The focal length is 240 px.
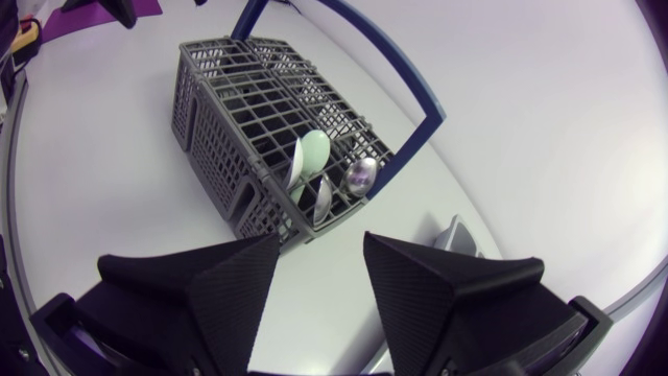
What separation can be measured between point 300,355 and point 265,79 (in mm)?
276

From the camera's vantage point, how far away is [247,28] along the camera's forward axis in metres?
0.215

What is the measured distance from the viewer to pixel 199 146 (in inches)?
8.38

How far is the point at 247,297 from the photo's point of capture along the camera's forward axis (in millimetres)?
81

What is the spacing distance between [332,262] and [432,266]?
23.5 cm

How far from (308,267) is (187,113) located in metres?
0.215

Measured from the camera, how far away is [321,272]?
26.5cm

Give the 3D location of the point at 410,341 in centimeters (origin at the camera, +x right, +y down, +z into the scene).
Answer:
(3.1, 5.9, 6.6)

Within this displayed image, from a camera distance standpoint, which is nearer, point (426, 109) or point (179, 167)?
point (426, 109)

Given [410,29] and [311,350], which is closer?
[311,350]

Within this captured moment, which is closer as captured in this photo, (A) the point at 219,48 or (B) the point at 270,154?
(B) the point at 270,154

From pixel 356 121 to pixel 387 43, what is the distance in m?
0.116

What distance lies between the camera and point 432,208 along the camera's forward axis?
480 millimetres

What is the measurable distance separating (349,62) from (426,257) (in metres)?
0.746

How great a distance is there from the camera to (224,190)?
208mm

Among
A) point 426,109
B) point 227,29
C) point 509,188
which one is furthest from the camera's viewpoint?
point 509,188

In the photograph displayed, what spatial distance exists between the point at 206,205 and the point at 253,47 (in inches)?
7.18

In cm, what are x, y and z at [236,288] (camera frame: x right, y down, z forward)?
(-3.0, 3.8, 7.0)

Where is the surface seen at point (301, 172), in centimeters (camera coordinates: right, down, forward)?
(-1.6, -0.2, 16.1)

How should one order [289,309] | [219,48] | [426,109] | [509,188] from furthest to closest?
[509,188], [289,309], [219,48], [426,109]

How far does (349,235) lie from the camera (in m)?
0.318

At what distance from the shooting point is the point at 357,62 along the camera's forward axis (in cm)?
73.3

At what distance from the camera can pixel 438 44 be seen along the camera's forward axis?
0.546m
